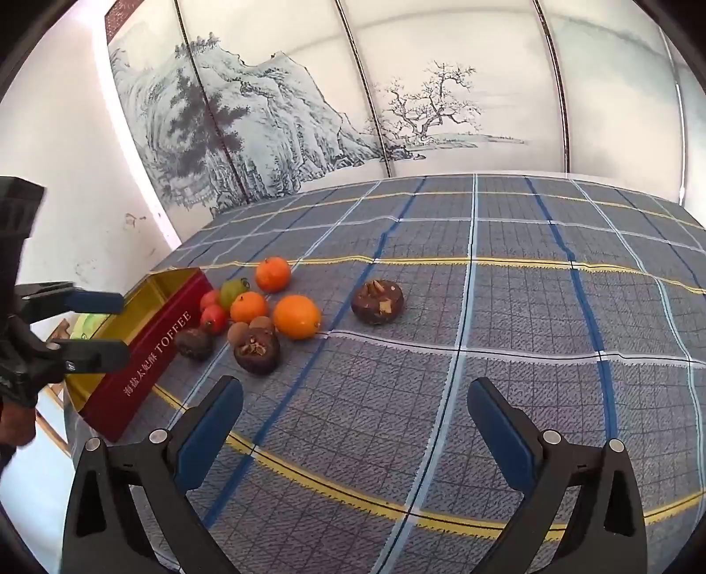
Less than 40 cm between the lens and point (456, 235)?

Yes.

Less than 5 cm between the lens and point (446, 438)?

No.

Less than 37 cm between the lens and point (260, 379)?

Yes.

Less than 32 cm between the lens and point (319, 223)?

No.

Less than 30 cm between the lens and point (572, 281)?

Yes.

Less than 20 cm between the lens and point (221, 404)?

Yes.

